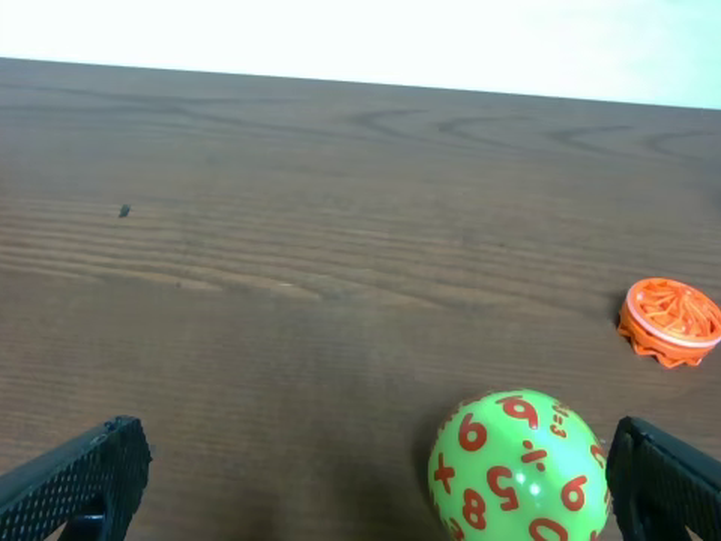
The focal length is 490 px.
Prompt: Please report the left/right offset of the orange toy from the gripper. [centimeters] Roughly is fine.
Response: Right by 17 cm

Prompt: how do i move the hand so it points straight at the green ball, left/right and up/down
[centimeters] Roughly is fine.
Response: Right by 5 cm, down by 5 cm

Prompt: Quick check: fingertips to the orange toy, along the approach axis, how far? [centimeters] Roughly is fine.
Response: 16 cm

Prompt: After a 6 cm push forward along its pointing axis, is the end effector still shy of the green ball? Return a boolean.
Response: False

